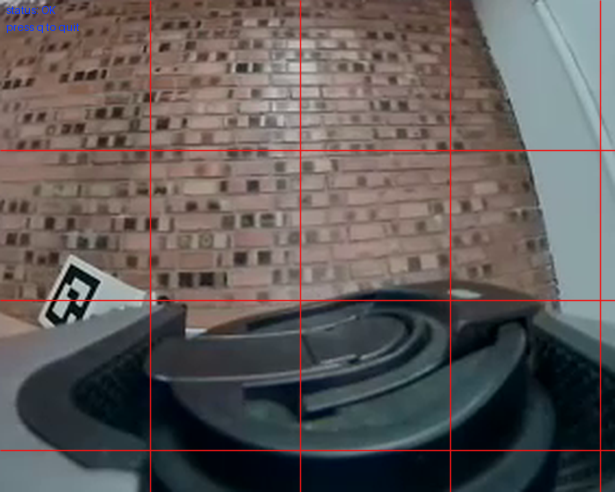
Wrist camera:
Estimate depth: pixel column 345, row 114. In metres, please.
1.115

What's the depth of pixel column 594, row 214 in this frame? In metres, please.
0.829

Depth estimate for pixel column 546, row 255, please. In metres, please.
1.066

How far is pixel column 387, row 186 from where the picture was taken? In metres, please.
1.086

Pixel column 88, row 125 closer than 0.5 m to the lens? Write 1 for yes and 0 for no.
0

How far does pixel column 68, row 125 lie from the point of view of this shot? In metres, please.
1.085

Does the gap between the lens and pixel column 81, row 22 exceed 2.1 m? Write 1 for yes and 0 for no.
0

